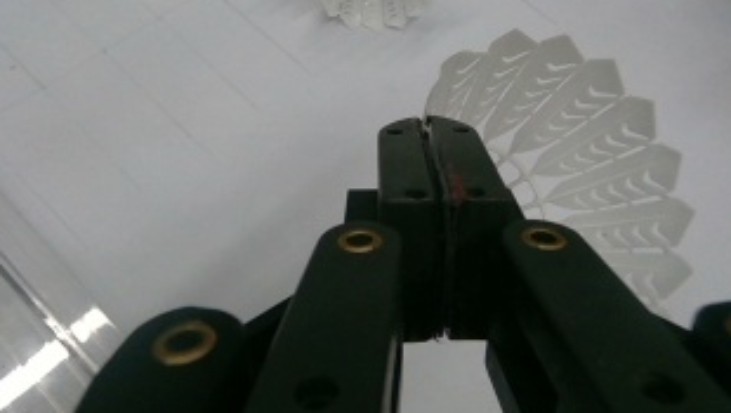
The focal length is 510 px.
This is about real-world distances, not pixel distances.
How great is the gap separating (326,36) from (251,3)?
4.2 cm

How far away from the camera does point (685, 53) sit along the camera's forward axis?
267 millimetres

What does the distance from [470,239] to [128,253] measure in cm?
16.0

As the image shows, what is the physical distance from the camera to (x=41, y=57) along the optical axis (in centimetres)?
23.5

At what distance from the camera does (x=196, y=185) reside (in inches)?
8.55

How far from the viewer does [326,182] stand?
0.728ft

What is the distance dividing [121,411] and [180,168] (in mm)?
177

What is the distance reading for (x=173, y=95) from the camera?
233 millimetres

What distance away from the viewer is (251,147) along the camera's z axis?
0.741 feet

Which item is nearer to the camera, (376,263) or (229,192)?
(376,263)

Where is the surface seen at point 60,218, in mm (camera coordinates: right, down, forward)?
(-119, 4, 207)

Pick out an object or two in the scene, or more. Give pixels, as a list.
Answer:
- shuttlecock (581,178)

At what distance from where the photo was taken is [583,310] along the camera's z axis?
63 mm

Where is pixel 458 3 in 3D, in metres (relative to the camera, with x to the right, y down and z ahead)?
(0.050, -0.108, 0.267)

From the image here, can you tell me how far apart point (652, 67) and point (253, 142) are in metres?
0.210

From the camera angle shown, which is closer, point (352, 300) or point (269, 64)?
point (352, 300)

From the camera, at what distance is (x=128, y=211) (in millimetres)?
210

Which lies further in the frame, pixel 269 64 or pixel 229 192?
pixel 269 64
